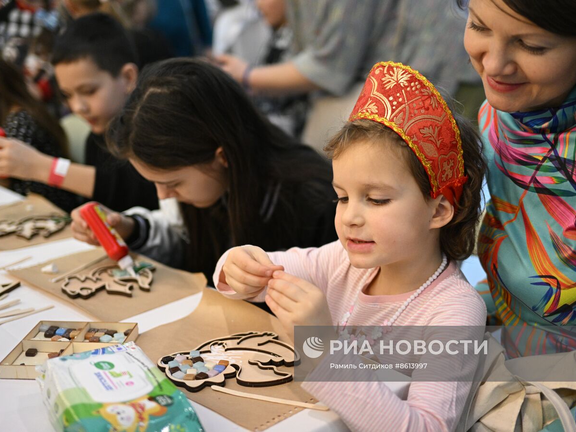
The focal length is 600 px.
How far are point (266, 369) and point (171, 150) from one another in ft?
2.21

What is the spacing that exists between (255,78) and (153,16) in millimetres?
1021

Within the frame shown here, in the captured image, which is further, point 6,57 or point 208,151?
point 6,57

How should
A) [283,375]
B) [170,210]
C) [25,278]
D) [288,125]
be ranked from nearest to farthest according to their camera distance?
[283,375] → [25,278] → [170,210] → [288,125]

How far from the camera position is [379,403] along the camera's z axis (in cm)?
86

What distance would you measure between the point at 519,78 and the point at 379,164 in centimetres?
28

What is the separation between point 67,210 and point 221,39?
1882mm

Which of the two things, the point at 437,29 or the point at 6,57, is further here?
the point at 6,57

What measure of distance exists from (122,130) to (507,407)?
1.12 m

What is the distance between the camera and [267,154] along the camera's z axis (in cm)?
165

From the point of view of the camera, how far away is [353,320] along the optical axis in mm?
1137

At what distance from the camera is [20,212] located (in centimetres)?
187

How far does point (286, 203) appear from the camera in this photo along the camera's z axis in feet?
5.36

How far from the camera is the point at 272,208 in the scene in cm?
164

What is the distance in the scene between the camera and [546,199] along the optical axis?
42.5 inches

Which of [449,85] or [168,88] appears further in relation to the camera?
[449,85]

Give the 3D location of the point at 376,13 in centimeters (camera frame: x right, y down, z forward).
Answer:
(36, -84, 246)

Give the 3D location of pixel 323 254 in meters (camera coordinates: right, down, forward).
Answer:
(0.08, 0.08, 1.25)

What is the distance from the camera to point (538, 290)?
109cm

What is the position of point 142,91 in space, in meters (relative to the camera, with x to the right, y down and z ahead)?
(-0.38, -0.33, 1.56)

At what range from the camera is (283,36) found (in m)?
2.92

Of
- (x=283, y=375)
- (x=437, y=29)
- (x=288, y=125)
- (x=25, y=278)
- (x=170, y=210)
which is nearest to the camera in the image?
(x=283, y=375)

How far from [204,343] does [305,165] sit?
0.71 m
